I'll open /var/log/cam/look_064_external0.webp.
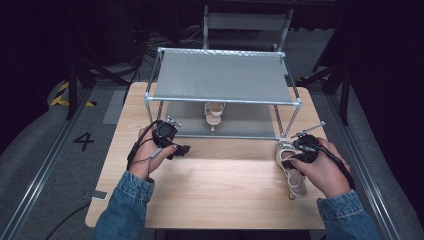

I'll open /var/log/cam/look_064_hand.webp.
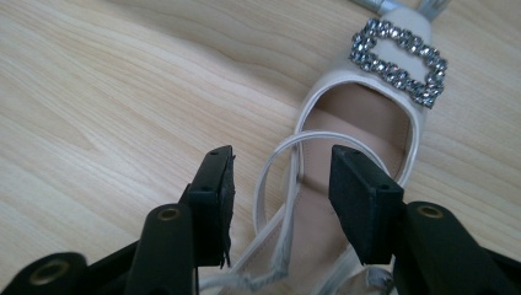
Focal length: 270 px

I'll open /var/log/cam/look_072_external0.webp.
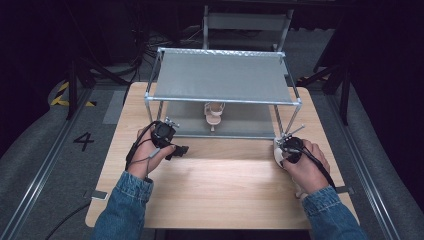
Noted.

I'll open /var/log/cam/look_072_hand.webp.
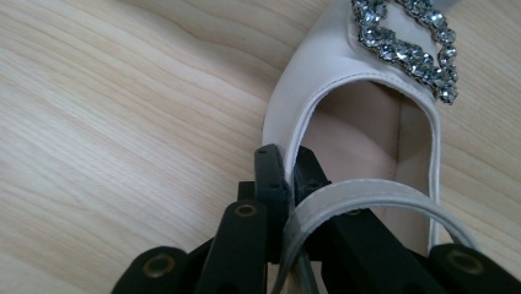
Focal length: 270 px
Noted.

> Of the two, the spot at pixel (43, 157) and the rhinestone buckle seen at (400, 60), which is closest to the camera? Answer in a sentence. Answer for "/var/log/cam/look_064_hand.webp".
Between the rhinestone buckle seen at (400, 60) and the spot at pixel (43, 157), the nearer to the camera turns out to be the rhinestone buckle seen at (400, 60).
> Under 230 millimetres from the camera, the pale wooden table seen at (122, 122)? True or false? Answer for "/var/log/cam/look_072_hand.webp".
True.
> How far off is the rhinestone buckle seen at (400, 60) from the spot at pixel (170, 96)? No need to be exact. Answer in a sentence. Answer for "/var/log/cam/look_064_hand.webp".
A string stretched from the spot at pixel (170, 96) to the rhinestone buckle seen at (400, 60) would measure 151 millimetres.
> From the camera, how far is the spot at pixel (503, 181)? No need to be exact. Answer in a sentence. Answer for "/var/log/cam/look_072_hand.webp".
From the lens, the spot at pixel (503, 181) is about 156 millimetres away.
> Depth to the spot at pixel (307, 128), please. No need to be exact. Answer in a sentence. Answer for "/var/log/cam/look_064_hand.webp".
The spot at pixel (307, 128) has a depth from the camera of 174 millimetres.
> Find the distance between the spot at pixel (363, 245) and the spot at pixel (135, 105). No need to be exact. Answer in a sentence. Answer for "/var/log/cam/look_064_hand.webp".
The segment joining the spot at pixel (363, 245) and the spot at pixel (135, 105) has a length of 181 millimetres.
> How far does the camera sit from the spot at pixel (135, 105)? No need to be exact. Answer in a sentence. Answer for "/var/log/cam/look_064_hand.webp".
The distance from the camera to the spot at pixel (135, 105) is 196 millimetres.
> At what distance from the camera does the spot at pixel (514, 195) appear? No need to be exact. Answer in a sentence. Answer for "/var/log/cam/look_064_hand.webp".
The spot at pixel (514, 195) is at a depth of 179 millimetres.
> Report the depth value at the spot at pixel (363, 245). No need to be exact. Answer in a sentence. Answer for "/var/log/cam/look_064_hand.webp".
The distance from the camera to the spot at pixel (363, 245) is 74 millimetres.
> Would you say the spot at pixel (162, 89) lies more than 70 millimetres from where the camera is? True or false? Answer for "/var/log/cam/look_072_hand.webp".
True.
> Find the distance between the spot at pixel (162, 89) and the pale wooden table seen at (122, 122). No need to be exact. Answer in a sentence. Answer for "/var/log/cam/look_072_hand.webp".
From the spot at pixel (162, 89) to the pale wooden table seen at (122, 122) it is 27 millimetres.
